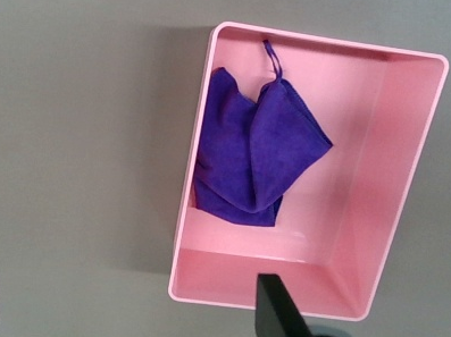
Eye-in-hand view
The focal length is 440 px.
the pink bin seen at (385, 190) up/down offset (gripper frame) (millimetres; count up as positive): -60
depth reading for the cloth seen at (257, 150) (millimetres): 537
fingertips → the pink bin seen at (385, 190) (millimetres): 448
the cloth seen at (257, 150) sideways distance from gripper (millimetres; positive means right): 132
